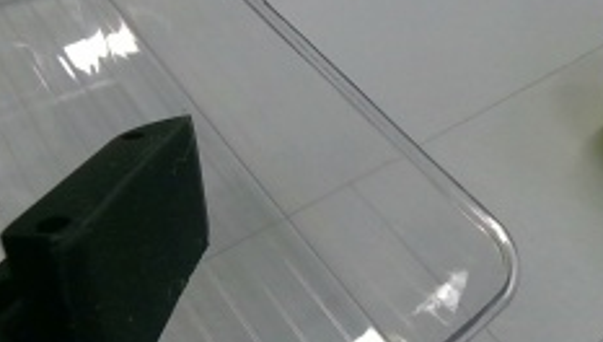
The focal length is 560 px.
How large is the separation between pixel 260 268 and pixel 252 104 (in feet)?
0.230

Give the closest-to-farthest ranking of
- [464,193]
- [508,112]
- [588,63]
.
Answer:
[464,193] < [508,112] < [588,63]

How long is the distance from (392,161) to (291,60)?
6.5 cm

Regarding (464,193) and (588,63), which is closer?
(464,193)

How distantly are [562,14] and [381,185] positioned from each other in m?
0.147

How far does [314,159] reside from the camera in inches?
7.87

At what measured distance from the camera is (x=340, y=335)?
0.516ft

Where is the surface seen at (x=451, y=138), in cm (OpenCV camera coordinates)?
(5.7, -1.2, 20.7)

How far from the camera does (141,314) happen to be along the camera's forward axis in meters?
0.081

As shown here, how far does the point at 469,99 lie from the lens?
221mm

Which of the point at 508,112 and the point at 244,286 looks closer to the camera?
the point at 244,286

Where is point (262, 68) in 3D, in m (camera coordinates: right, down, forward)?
(-0.014, -0.041, 0.232)

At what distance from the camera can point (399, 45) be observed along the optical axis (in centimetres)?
24.3

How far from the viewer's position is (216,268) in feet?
0.568

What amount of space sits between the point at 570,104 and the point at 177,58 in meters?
0.160

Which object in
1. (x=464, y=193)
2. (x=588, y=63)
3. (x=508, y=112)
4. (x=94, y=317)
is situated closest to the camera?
(x=94, y=317)

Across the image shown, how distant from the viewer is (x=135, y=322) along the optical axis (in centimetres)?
8.0

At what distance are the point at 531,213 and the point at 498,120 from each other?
4.5 cm

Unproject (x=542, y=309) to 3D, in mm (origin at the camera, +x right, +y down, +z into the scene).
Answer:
(73, 42, 161)

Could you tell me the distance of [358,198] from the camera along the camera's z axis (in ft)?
0.618

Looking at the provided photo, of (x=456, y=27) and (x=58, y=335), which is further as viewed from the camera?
(x=456, y=27)

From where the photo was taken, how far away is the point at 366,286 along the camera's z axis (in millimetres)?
167
